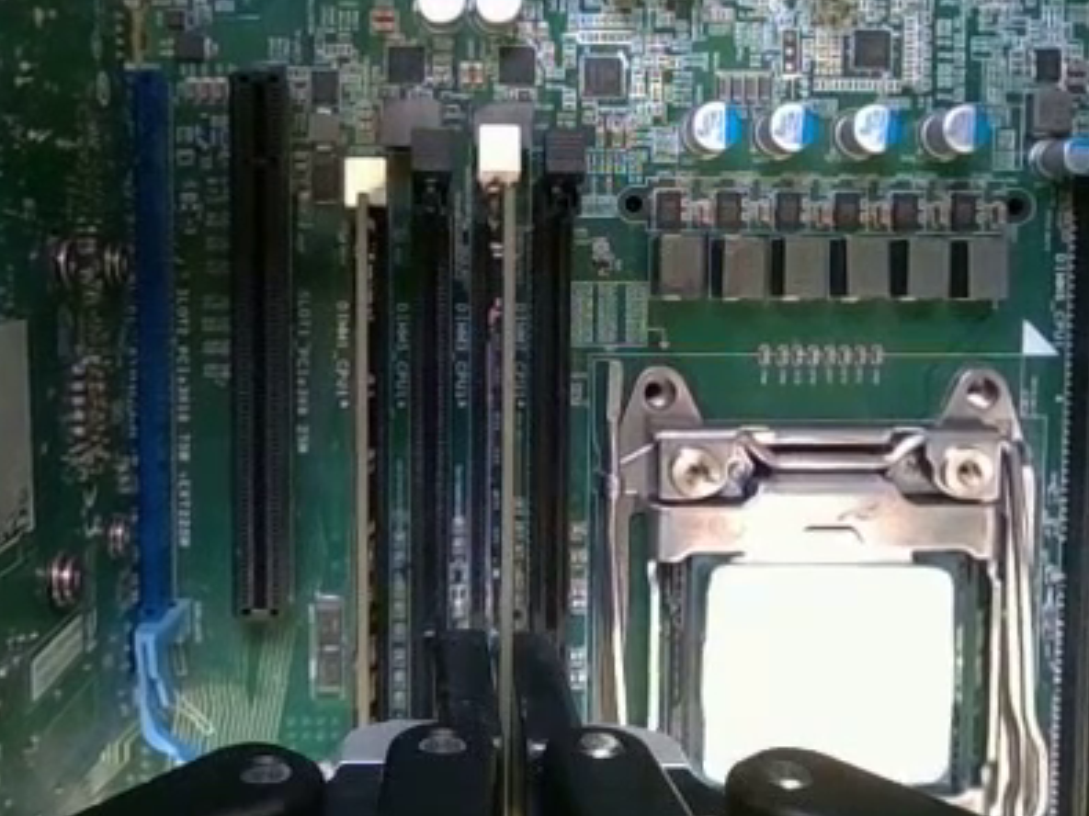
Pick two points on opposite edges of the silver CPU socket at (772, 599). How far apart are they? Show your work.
Actual size ~ 7.3 cm
Edge pixels: (610, 599), (1035, 599)
Size in the image = 1035 - 610 = 425 px
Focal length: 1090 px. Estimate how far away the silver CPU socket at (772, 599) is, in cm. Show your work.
Depth = focal length * actual size / size in the image = 1090 * 7.3 / 425 = 18.7 cm
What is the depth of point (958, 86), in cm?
18.4
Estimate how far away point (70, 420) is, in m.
0.145
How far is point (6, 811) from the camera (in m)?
0.125
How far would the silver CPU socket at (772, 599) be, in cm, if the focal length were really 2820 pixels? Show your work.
Depth = focal length * actual size / size in the image = 2820 * 7.3 / 425 = 48.4 cm
